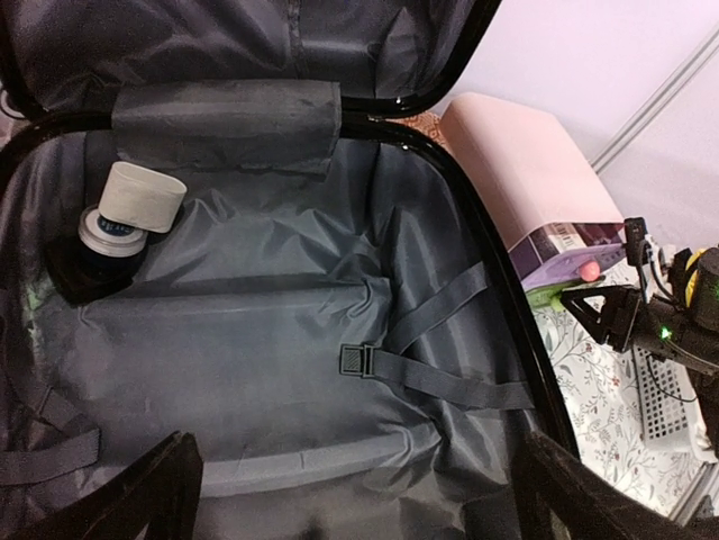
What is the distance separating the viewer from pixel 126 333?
0.270m

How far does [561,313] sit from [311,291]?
0.366 metres

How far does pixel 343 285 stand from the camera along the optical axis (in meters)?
0.356

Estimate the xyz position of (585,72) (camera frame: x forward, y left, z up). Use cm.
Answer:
(51.0, -38.7, 32.4)

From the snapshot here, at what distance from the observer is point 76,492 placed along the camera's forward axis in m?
0.190

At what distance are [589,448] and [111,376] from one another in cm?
53.0

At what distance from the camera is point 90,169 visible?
27.4 centimetres

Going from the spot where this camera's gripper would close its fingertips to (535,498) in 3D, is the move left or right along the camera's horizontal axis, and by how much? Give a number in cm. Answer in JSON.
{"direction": "right", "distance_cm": 4.6}

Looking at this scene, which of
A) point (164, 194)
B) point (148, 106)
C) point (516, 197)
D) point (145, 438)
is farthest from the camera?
point (516, 197)

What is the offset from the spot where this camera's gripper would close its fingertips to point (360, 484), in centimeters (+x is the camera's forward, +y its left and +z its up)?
(17.9, -0.3, -12.4)

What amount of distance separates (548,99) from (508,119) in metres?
0.248

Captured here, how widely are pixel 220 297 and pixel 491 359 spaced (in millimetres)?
236

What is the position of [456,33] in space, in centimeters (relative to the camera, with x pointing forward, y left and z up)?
(30.6, -9.4, 21.7)

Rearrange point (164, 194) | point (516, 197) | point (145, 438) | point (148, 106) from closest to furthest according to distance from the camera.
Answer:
point (145, 438) → point (148, 106) → point (164, 194) → point (516, 197)

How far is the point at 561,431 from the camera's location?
0.242 m

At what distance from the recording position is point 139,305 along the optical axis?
282 millimetres

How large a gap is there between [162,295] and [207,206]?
98 mm

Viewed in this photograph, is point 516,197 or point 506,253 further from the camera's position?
point 516,197

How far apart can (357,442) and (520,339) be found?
0.154m

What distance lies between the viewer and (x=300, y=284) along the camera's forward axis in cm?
35.3

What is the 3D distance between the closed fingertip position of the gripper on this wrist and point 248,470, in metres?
0.196

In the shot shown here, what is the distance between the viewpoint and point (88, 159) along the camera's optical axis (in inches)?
10.56

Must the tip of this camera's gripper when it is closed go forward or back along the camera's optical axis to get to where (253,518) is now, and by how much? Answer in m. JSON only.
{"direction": "forward", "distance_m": 0.141}

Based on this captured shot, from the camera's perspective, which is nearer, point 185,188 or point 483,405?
point 483,405

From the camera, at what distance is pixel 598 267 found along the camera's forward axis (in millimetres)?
364

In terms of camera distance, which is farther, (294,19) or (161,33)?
(294,19)

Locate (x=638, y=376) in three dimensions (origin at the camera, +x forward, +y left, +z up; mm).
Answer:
(477, -449, -177)
